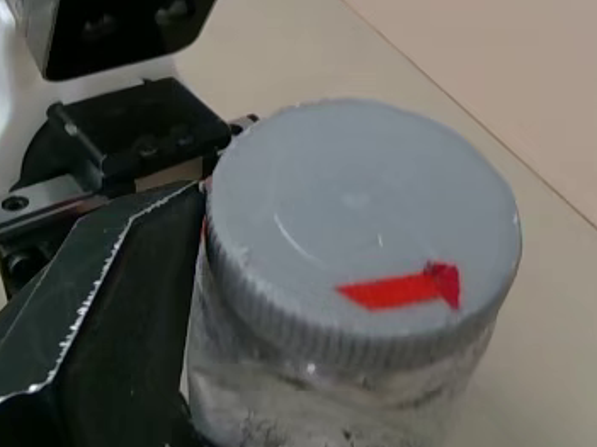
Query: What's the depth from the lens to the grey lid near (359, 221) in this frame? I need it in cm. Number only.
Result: 9
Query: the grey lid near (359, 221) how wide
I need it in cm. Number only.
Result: 4
